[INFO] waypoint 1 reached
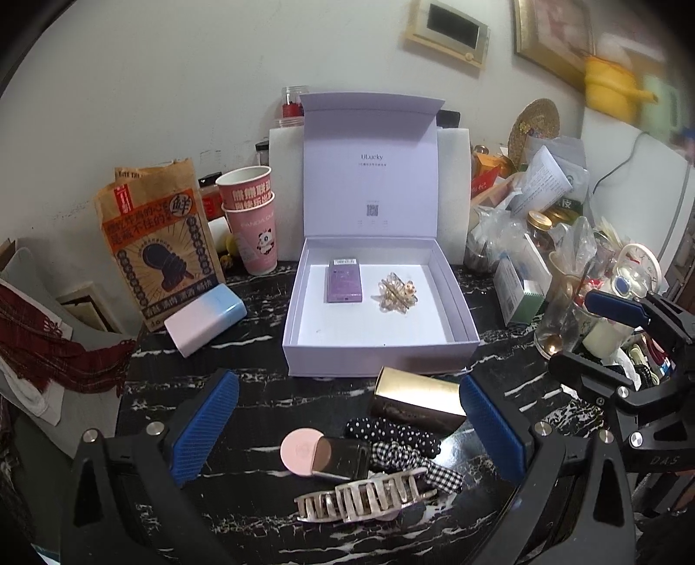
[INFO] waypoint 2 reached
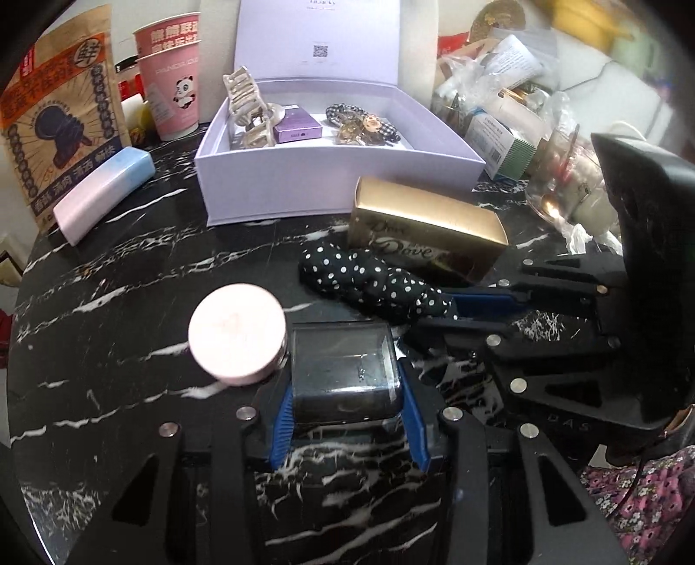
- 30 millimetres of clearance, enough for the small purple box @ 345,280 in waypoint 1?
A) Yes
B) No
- B)
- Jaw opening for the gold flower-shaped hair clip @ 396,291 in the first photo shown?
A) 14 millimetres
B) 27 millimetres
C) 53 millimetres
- C)
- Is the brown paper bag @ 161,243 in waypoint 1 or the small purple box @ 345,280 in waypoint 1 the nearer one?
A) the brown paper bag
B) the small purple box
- A)
